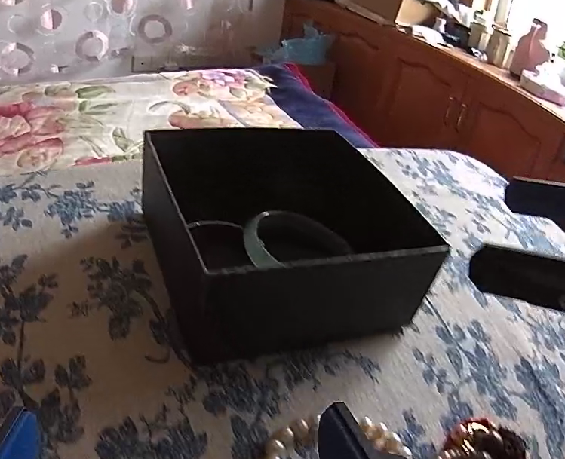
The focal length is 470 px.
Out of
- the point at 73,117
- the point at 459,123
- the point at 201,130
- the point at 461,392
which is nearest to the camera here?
the point at 461,392

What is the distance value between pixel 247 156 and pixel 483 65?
1512mm

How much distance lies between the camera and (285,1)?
2148 millimetres

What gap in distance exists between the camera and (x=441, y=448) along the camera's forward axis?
0.192 metres

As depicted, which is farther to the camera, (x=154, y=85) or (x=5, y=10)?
(x=5, y=10)

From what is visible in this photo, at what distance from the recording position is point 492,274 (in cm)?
15.6

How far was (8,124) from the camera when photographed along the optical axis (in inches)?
37.79

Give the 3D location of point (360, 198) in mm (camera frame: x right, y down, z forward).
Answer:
(49, -20, 285)

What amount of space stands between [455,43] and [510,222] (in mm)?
1552

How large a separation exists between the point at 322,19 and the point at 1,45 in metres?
1.401

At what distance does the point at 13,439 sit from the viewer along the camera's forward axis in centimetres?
8.1

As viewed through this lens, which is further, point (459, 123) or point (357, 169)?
point (459, 123)

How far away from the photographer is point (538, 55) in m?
1.381

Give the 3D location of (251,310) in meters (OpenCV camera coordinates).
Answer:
(-0.012, 0.033, 0.188)

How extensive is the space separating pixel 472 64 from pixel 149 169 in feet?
4.803

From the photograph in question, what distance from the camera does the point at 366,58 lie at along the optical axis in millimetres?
1807

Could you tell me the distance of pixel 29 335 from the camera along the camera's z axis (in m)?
0.189
